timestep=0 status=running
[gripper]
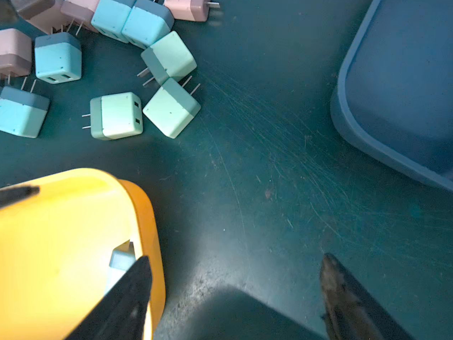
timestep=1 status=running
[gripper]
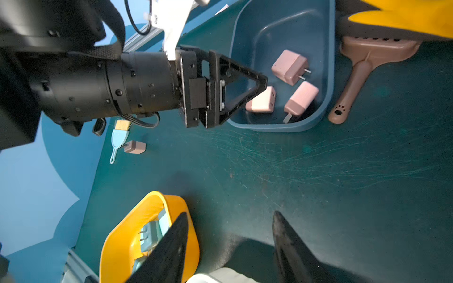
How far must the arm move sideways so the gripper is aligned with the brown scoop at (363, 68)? 7.6 inches to the right
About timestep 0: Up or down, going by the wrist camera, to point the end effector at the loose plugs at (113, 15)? up
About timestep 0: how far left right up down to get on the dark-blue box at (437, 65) 8.6 inches to the right; 1.5 inches up
